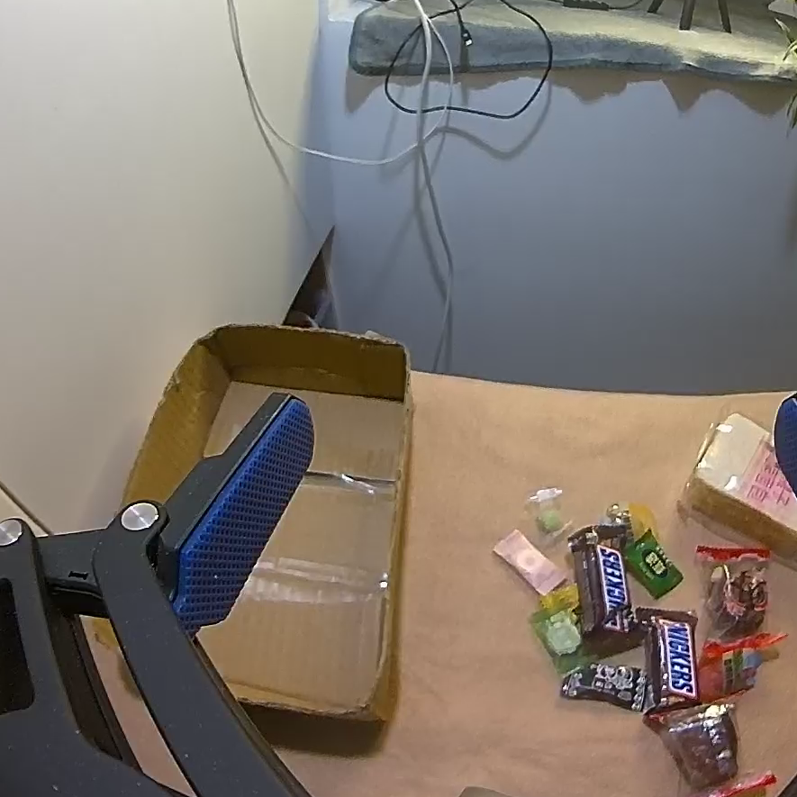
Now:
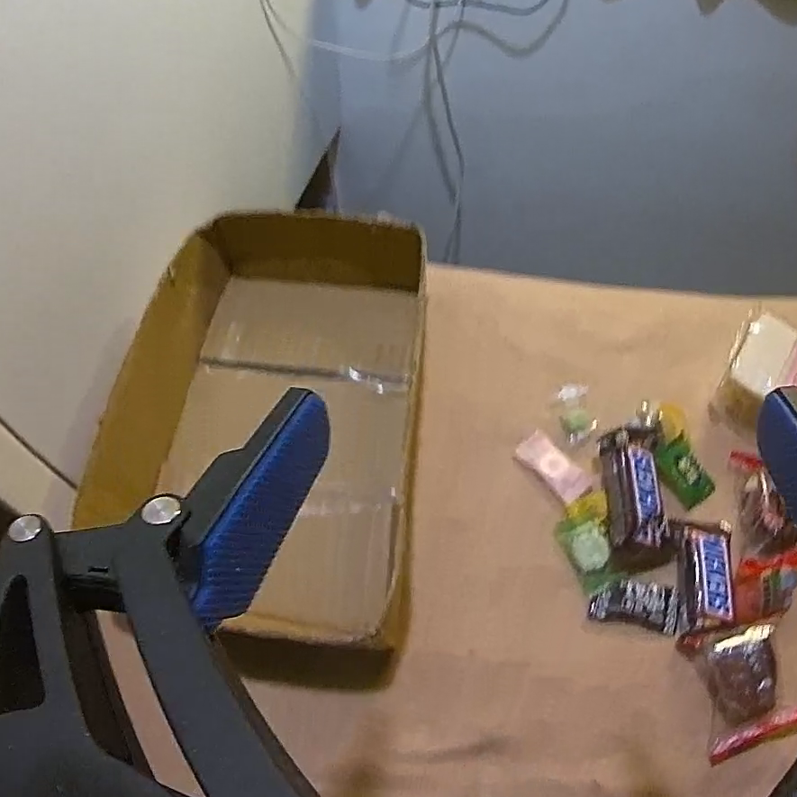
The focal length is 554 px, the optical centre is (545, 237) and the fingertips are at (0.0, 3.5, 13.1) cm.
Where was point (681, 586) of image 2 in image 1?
[648, 668]
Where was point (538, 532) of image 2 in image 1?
[516, 621]
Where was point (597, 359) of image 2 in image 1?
[572, 463]
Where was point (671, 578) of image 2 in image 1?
[639, 661]
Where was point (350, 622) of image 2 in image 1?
[343, 697]
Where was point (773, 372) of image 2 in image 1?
[738, 471]
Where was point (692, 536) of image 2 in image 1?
[659, 623]
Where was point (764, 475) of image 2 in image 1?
[727, 565]
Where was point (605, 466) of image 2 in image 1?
[577, 561]
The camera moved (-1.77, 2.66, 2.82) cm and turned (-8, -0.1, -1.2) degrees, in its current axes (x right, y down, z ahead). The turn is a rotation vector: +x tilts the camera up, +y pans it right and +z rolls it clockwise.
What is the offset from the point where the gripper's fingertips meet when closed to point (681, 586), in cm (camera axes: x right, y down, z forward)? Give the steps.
In image 1: (648, 668)
Lens distortion: large, but it has little effect on this depth
Without the rotation = (648, 668) rotated by (8, 0.1, 1.2) degrees = (632, 557)
Parallax in x = 632 − 681 = -49 px
Pixels from centre = 632 − 545 = 87 px
Depth = (focal length × move right − pixels from centre × move ahead) ÷ parallax = (554 × (-1.77) − 87 × 2.82) ÷ (-49) = (-980.58 − 245.34) ÷ (-49) = -1225.92 ÷ (-49) = 25.0 cm
Right of the camera ≈ 7.4 cm
Down from the camera ≈ 18.9 cm
Offset = (right, down, depth) − fingertips = (7.4, 18.9, 25.0) − (0.0, 3.5, 13.1) = (7.4, 15.4, 11.9) cm
If I closed now, would that point be between the fingertips? no
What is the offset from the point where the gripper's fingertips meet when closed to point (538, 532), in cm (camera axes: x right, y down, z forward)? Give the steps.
In image 1: (516, 621)
Lens distortion: too large to triangulate
Depth ≈ 26.9 cm
Right of the camera ≈ -0.3 cm
Down from the camera ≈ 16.0 cm
Offset = (right, down, depth) − fingertips = (-0.3, 16.0, 26.9) − (0.0, 3.5, 13.1) = (-0.3, 12.5, 13.8) cm
If I closed now, would that point be between the fingertips? no
